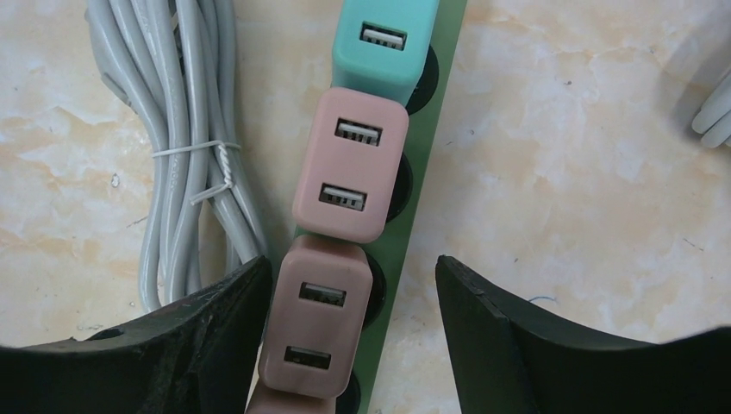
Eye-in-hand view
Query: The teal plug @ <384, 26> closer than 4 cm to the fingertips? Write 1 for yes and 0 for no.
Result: 0
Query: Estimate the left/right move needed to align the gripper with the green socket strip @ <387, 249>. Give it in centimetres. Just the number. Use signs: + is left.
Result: -1.3
